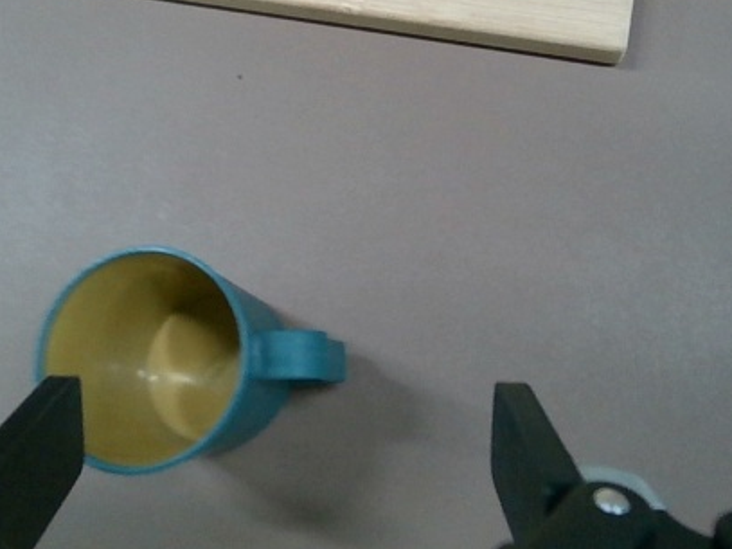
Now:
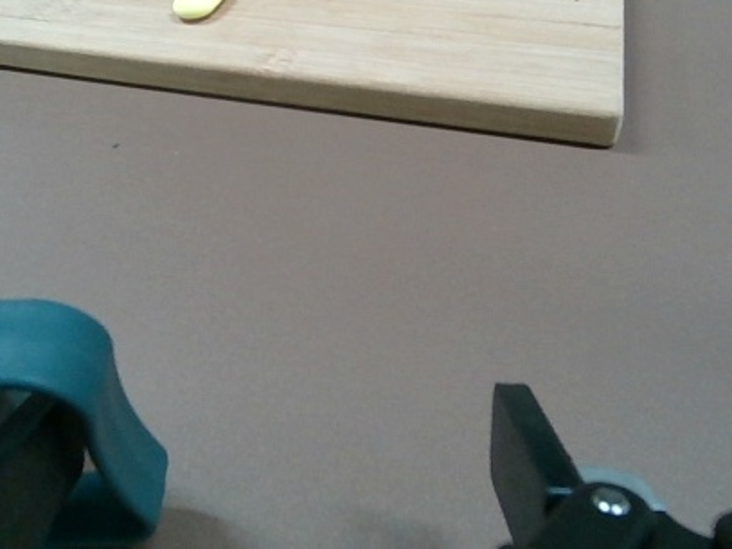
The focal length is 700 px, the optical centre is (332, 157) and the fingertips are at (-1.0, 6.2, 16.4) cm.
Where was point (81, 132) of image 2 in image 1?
[209, 64]
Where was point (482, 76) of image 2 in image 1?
[519, 10]
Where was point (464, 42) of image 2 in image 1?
out of view
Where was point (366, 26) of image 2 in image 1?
out of view
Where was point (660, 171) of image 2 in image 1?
[654, 94]
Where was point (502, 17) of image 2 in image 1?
out of view
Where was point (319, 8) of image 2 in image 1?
out of view
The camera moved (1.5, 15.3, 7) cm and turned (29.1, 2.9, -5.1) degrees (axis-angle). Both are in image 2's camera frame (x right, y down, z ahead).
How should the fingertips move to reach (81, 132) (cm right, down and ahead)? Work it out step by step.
Same point in image 1: (209, 64)
Lens distortion: small
With the camera's turn undone = (209, 64) rotated by (-29.1, -2.9, 5.1) degrees = (155, 420)
Disparity in y = 420 - 132 = 288 px
Pixels from centre = 420 - 157 = 263 px
Depth = (focal length · move down - pixels from centre · move ahead) / disparity = (700 · 15.3 - 263 · 7) / 288 = (10710 - 1841) / 288 = 8869 / 288 = 30.8 cm
Right of the camera = (x - centre x) · depth / focal length = (81 - 332) · 30.8 / 700 = -11.0 cm
Down from the camera = (y - centre y) · depth / focal length = (132 - 157) · 30.8 / 700 = -1.1 cm
From the fingertips = (right, down, depth) - fingertips = (-11.0, -1.1, 30.8) - (-1.0, 6.2, 16.4) = (-10.0, -7.3, 14.4) cm
Between the fingers? no
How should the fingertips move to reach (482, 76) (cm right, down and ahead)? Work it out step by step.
Same point in image 1: (519, 10)
Lens distortion: small
With the camera's turn undone = (519, 10) rotated by (-29.1, -2.9, 5.1) degrees = (482, 390)
Disparity in y = 390 - 76 = 314 px
Pixels from centre = 390 - 157 = 233 px
Depth = (focal length · move down - pixels from centre · move ahead) / disparity = (700 · 15.3 - 233 · 7) / 314 = (10710 - 1631) / 314 = 9079 / 314 = 28.9 cm
Right of the camera = (x - centre x) · depth / focal length = (482 - 332) · 28.9 / 700 = 6.2 cm
Down from the camera = (y - centre y) · depth / focal length = (76 - 157) · 28.9 / 700 = -3.3 cm
From the fingertips = (right, down, depth) - fingertips = (6.2, -3.3, 28.9) - (-1.0, 6.2, 16.4) = (7.2, -9.5, 12.5) cm
Between the fingers? no
